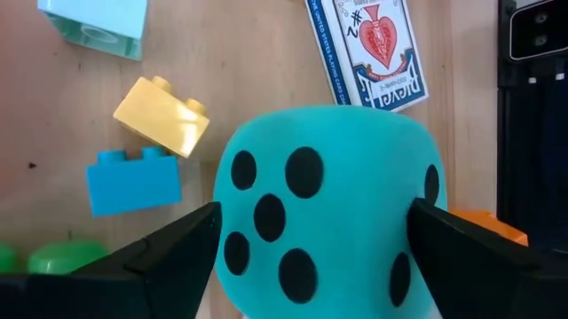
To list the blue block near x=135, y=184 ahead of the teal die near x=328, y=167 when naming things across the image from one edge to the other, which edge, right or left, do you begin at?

Left

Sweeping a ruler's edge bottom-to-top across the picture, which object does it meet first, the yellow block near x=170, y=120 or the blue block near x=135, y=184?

The blue block

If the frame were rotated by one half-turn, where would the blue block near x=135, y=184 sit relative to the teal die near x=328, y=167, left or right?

Right

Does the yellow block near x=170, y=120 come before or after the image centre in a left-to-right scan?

Before

